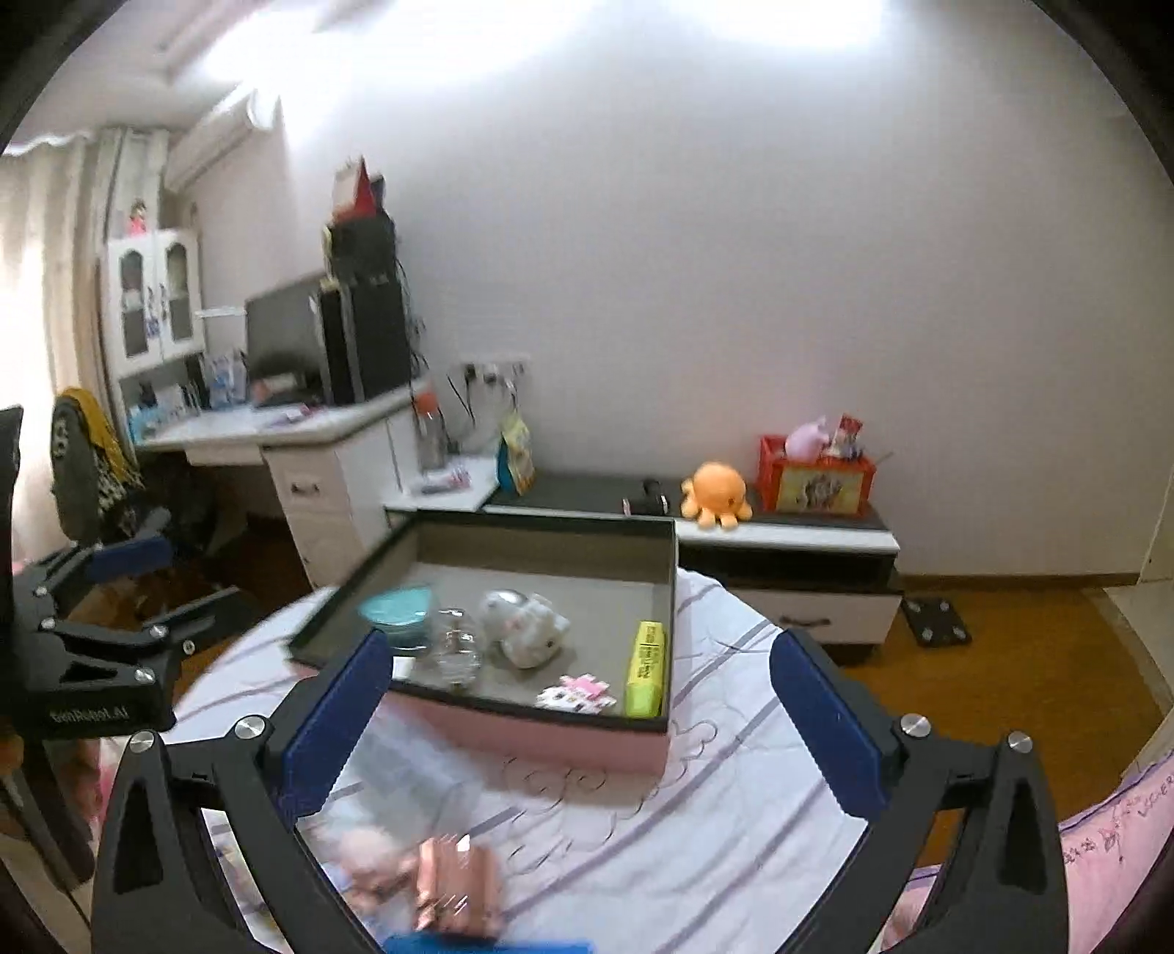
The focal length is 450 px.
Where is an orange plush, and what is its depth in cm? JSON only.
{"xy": [715, 492], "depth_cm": 112.6}
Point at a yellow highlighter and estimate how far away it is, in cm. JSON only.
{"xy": [646, 671], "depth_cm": 30.9}
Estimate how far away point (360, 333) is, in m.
1.138
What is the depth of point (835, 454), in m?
1.180
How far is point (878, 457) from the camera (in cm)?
124.5
